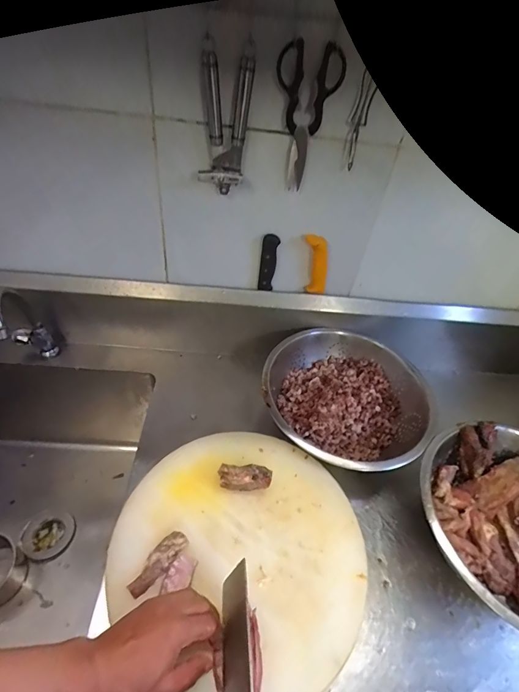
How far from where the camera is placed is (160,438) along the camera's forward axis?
71.7 centimetres

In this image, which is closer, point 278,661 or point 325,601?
point 278,661

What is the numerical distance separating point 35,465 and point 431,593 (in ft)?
3.380

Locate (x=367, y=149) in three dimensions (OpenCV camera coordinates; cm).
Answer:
(17.4, -31.5, 57.4)

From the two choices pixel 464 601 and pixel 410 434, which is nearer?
pixel 464 601

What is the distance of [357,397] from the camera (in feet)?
2.418

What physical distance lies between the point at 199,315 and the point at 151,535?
18.60 inches

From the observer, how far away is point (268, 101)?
52.0 cm

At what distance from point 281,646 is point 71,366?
0.692 meters

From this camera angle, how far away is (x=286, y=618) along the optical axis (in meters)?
0.472

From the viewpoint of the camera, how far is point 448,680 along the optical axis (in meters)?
0.503

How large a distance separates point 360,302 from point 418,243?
188 millimetres

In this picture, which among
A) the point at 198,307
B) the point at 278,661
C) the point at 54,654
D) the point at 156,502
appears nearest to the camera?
the point at 54,654

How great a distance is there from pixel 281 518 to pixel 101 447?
71.3cm

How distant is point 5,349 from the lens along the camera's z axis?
2.717ft

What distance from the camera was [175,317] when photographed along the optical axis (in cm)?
84.1

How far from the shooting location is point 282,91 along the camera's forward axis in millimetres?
507

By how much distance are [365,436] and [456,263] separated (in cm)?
46.7

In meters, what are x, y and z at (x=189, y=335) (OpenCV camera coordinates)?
(-0.170, -0.024, 0.865)

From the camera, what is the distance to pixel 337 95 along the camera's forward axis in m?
0.516

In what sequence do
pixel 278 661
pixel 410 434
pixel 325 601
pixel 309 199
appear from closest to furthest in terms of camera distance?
pixel 278 661, pixel 325 601, pixel 309 199, pixel 410 434

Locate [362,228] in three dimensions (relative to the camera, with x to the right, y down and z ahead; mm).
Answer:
(199, -228, 693)
